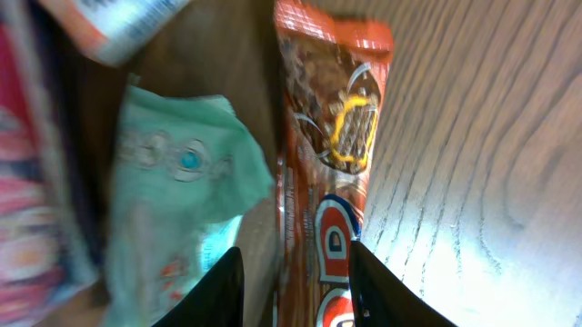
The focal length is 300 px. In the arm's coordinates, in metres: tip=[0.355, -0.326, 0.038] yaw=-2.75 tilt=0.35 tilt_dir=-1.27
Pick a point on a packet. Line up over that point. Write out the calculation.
Packet: at (193, 176)
Spot straight below the gripper: (285, 233)
Error right in the image: about -0.031 m
Error up in the image: about 0.030 m
Image right, in the arm's axes = (cos(yaw), sin(yaw)) = (cos(-2.75), sin(-2.75)) = (-0.924, -0.382)
Image up, in the arm's axes = (-sin(yaw), cos(yaw)) = (0.382, -0.924)
Move = error right * image right + error up * image up = -0.031 * (-0.924, -0.382) + 0.030 * (0.382, -0.924) = (0.040, -0.016) m
Goal = tip + move = (0.355, -0.326) + (0.040, -0.016) = (0.395, -0.342) m
Distance to move = sqrt(0.040^2 + (-0.016)^2) = 0.043 m
Lined up before the move (within 0.02 m)? 0.043 >= 0.02, so no
